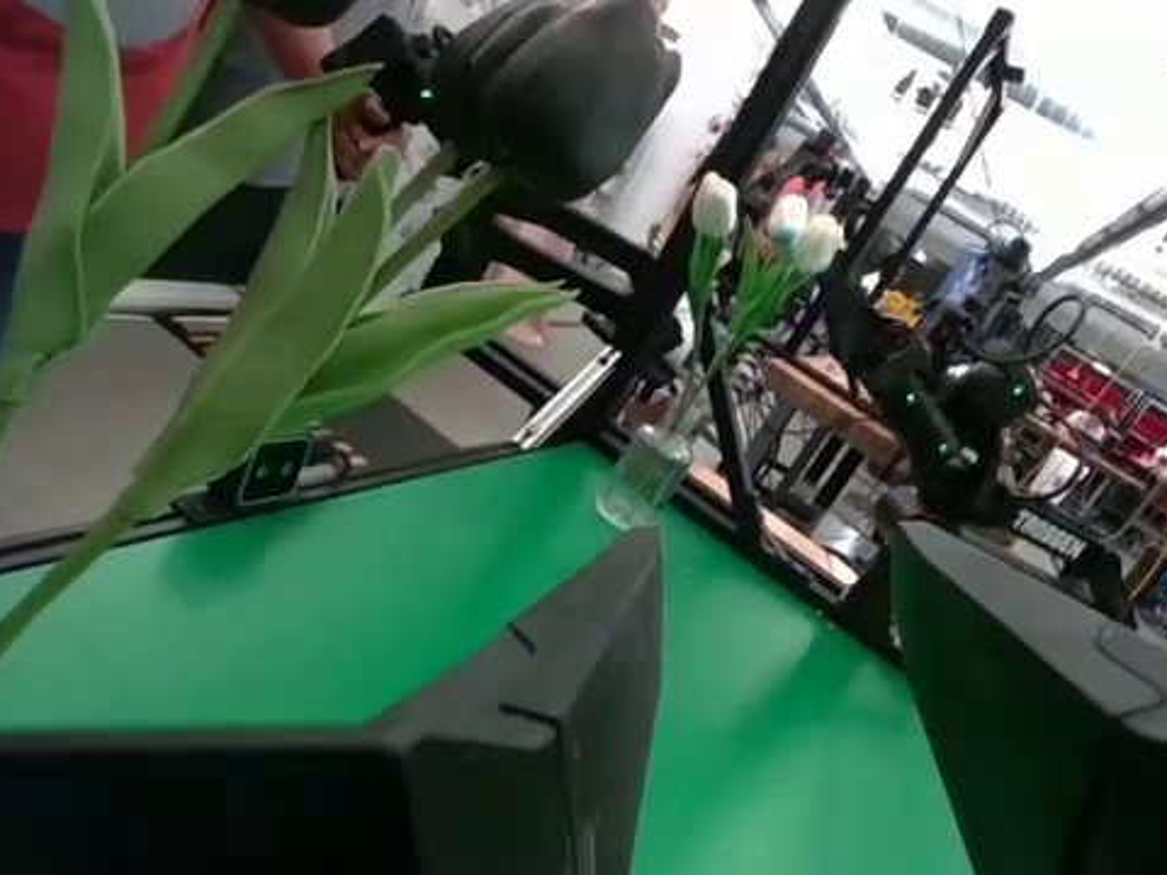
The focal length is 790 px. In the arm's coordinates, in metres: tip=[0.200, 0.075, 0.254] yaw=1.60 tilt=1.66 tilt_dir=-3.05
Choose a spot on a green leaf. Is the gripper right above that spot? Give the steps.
Green leaf: at (463, 314)
Where the gripper would land: below the picture
Gap right in the picture ≈ -0.069 m
Gap up in the picture ≈ 0.096 m
Picture right, in the arm's axes = (cos(yaw), sin(yaw)) = (cos(1.60), sin(1.60)) = (-0.029, 1.000)
Picture up, in the arm's axes = (-sin(yaw), cos(yaw)) = (-1.000, -0.029)
Move = gap right × picture right + gap up × picture up = -0.069 × (-0.029, 1.000) + 0.096 × (-1.000, -0.029) = (-0.094, -0.072) m
Goal = tip + move = (0.200, 0.075) + (-0.094, -0.072) = (0.106, 0.003) m
Distance to move = √((-0.094)² + (-0.072)²) = 0.118 m
Lined up (within 0.02 m)? 0.118 ≥ 0.02, so no
